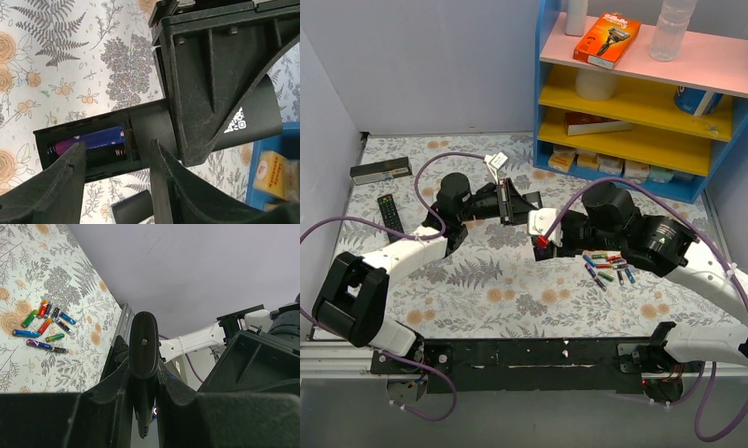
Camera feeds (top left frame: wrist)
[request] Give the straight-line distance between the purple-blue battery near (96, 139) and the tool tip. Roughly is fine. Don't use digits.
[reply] four centimetres
